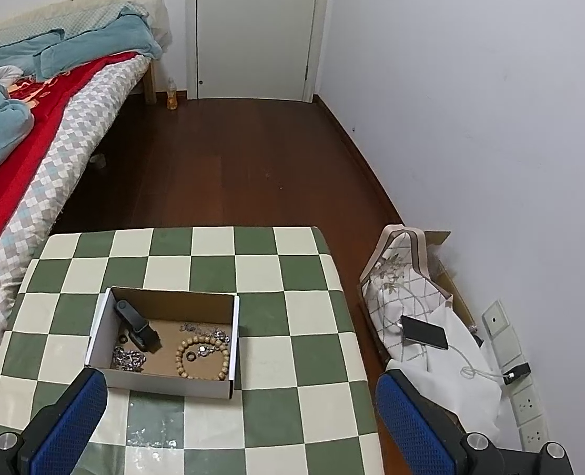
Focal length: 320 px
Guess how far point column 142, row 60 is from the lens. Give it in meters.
1.486 m
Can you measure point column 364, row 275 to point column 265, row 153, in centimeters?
100.0 cm
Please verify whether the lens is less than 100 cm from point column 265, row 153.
No
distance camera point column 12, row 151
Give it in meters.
0.641 m
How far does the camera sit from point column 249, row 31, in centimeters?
191.2 cm
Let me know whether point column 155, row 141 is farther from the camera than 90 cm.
Yes
